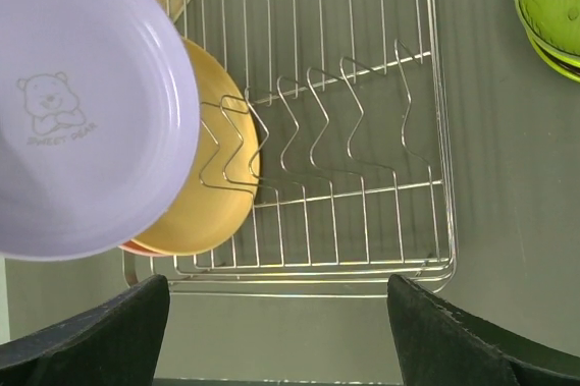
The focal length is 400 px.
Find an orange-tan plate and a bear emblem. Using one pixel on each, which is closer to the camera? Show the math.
Orange-tan plate: pixel (209, 210), depth: about 38.6 cm
Bear emblem: pixel (50, 100), depth: about 25.7 cm
Compare the depths: 25.7 < 38.6
Answer: bear emblem
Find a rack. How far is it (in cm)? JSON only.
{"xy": [333, 61], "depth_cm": 40.1}
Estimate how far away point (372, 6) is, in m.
0.381
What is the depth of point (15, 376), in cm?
6.4
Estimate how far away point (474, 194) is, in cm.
33.3
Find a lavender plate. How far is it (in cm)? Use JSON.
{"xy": [80, 141], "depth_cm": 27.1}
